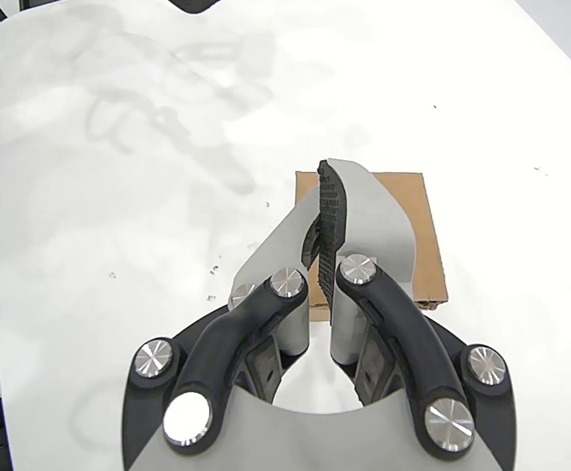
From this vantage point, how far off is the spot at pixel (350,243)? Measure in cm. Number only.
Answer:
9.3
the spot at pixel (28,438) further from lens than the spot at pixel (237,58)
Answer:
no
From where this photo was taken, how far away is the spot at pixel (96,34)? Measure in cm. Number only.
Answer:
37.4
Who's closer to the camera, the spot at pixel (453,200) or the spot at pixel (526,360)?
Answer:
spot at pixel (526,360)
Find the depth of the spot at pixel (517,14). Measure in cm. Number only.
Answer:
36.2
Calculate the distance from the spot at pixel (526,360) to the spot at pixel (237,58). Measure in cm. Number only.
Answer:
36.8
